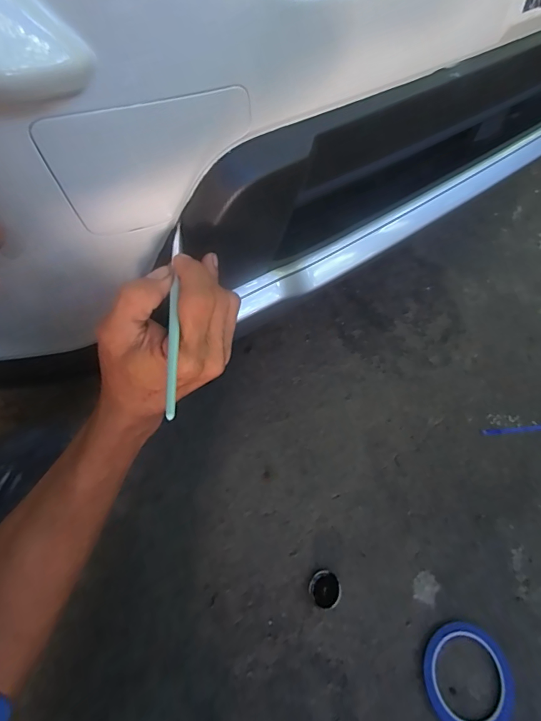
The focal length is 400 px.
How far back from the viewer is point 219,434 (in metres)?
0.706

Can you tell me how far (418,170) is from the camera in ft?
1.500

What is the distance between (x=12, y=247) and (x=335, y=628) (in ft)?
1.841

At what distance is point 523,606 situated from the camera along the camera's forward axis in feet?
1.748

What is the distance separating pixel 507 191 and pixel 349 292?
1.828 feet

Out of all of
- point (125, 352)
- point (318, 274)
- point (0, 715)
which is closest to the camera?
point (125, 352)

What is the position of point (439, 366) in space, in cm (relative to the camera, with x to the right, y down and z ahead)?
(32.1, 0.3, 71.6)

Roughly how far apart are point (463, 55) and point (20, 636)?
55.5cm

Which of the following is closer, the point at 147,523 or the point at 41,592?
the point at 41,592

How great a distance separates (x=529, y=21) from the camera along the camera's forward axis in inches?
11.56

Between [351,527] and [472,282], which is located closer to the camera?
[351,527]

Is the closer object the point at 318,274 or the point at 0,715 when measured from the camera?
the point at 0,715

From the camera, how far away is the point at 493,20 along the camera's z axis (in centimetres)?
27.2

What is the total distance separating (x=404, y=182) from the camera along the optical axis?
45.1cm

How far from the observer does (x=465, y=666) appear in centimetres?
51.9

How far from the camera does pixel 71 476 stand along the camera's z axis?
31.4 cm

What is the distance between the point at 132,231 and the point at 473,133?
48.1 centimetres

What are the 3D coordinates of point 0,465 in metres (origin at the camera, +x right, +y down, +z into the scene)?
(-0.304, 0.109, 0.533)

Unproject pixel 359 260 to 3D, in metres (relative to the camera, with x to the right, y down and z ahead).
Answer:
(0.107, -0.122, 0.439)

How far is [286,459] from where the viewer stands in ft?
2.220

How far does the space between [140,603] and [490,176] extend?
29.26 inches

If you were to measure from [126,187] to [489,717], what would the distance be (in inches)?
25.92

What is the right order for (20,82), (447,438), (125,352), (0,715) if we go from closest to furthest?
(20,82) → (125,352) → (0,715) → (447,438)
